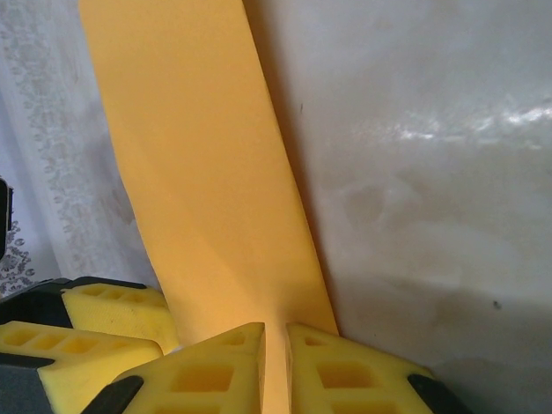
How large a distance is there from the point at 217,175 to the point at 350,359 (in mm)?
58

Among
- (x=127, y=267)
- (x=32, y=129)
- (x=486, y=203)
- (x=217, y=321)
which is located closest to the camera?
(x=486, y=203)

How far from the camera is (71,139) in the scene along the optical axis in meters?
0.25

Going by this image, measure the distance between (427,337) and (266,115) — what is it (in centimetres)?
5.5

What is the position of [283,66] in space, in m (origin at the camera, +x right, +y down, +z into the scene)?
(0.002, -0.029, 0.072)

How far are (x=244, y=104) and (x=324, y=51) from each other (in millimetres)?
24

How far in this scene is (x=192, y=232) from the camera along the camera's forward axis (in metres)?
0.12

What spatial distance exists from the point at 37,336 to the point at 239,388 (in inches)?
4.50

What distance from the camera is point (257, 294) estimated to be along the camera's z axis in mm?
99

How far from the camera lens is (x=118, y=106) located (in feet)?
0.44

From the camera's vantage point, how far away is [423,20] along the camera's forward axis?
0.05 meters

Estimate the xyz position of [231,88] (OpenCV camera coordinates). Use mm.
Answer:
(-11, -28, 82)

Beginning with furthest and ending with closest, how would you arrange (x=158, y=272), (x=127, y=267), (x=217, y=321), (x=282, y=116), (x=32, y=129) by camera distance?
(x=32, y=129)
(x=127, y=267)
(x=158, y=272)
(x=217, y=321)
(x=282, y=116)

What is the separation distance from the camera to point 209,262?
11.6 centimetres

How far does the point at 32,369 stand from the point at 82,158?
0.16 metres

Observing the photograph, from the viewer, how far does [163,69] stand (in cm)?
10.3

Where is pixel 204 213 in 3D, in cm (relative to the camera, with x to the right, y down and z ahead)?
(-2.2, 0.2, 10.9)

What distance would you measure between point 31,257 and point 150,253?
0.63 metres

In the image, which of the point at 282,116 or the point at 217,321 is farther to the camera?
the point at 217,321

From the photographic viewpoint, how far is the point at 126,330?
16.6 cm

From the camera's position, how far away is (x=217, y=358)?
7.1 centimetres

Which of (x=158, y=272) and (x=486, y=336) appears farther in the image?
(x=158, y=272)
